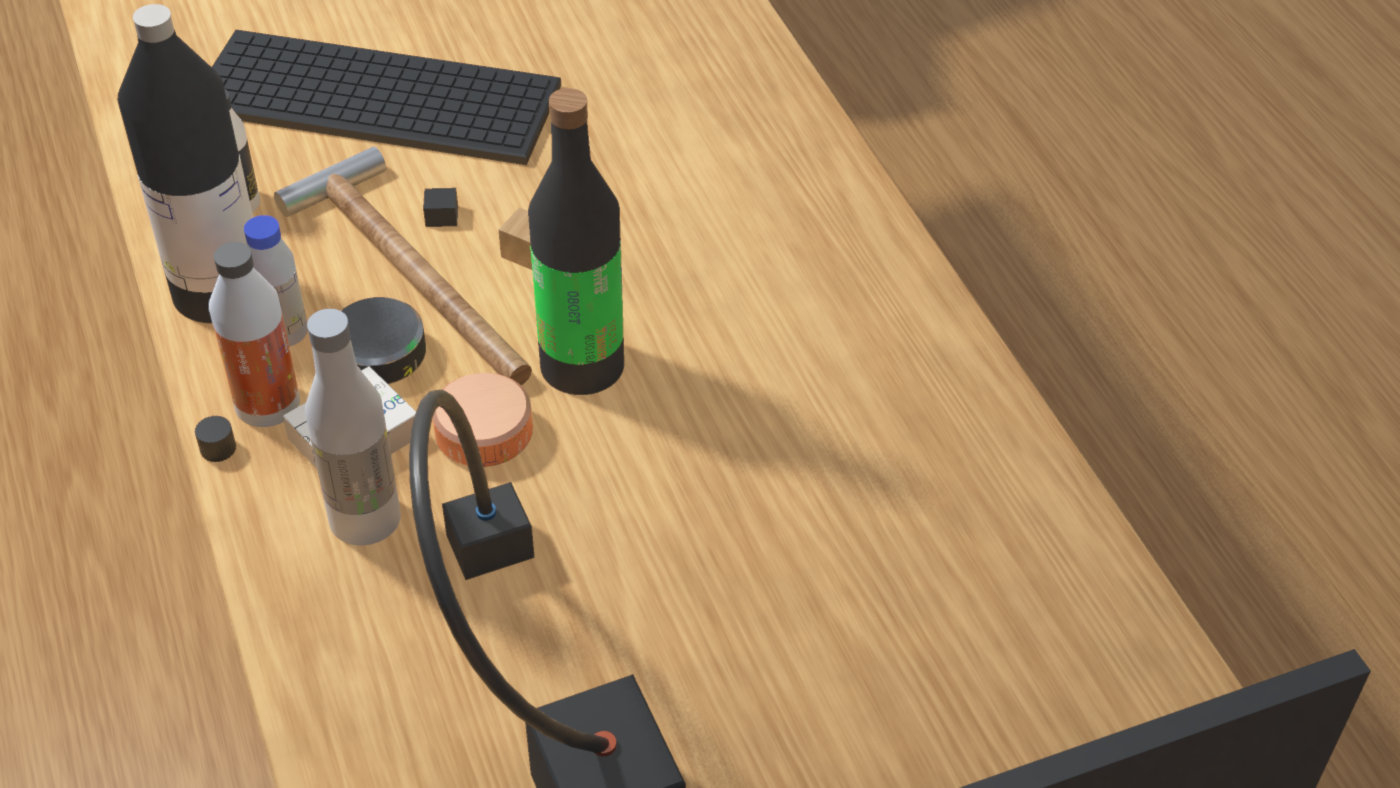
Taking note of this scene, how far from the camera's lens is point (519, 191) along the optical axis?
1871 millimetres

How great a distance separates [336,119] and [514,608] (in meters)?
0.632

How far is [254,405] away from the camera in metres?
1.639

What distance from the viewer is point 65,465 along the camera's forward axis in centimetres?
260.0

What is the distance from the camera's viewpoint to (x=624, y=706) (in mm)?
1365

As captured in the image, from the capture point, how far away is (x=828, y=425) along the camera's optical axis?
1.667 m

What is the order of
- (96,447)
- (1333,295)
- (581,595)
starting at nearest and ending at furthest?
(581,595) < (96,447) < (1333,295)

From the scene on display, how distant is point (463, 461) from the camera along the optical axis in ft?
5.329

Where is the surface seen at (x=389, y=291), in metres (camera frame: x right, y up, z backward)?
(-0.289, 0.095, -1.775)

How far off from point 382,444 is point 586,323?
8.54 inches

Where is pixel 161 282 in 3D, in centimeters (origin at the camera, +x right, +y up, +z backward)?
(-50.3, 10.4, -178.0)

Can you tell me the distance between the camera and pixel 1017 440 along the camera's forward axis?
165.7 centimetres

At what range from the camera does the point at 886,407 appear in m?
1.682

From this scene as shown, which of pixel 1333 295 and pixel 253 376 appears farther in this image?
pixel 1333 295

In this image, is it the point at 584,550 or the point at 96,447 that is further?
the point at 96,447

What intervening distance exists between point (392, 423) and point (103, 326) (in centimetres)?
131.1

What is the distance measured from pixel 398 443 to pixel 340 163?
1.173 feet

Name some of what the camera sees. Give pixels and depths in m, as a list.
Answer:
- keyboard (385,96): 1.942 m
- bottle (349,438): 1.476 m
